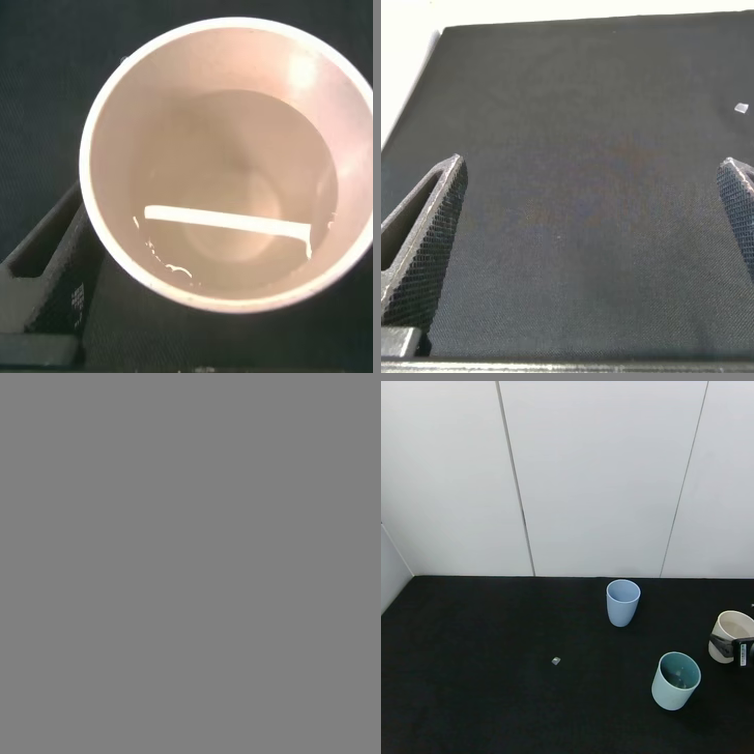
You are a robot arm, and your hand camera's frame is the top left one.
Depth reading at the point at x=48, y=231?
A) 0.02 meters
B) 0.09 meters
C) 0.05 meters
B) 0.09 meters
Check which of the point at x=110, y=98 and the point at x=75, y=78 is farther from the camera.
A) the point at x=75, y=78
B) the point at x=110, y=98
A) the point at x=75, y=78
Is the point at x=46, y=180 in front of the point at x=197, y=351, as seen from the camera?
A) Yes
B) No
B) No
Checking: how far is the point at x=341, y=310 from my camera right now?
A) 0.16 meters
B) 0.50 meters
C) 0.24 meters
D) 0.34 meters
A) 0.16 meters
